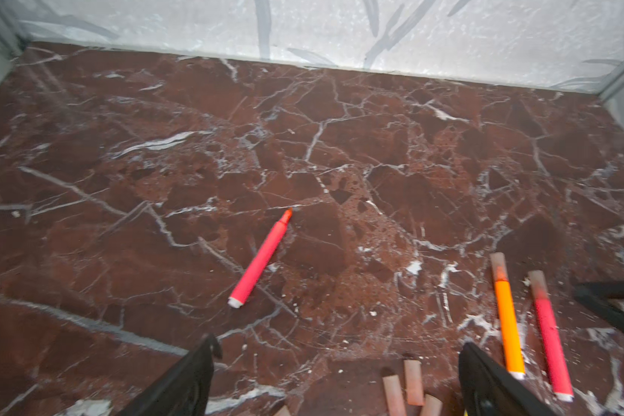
Is the statement 'the pen cap at (496, 258) is to the left of the gripper, as the camera sees it' true or false?
false
If this picture were projected onto a translucent screen, which side would the pen cap at (496, 258) be on for someone watching from behind it: left or right?
left
Facing the lens head-on, would the orange pen at (506, 308) be off to your left or right?
left
